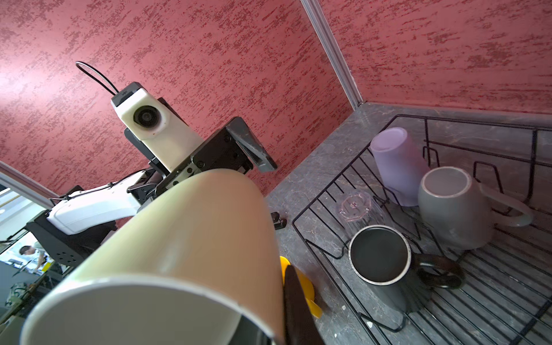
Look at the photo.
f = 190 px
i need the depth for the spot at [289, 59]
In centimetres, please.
Approximately 69.8cm.
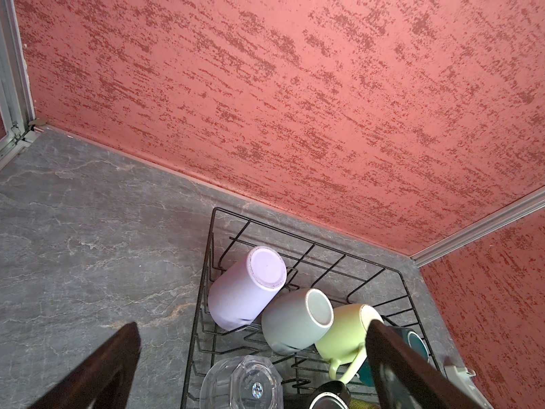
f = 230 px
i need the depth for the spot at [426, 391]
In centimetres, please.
Approximately 6.8cm.
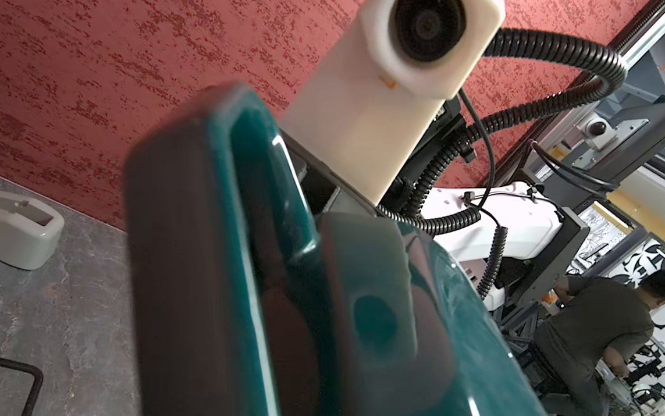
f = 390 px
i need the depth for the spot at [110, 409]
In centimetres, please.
Approximately 39.3cm.
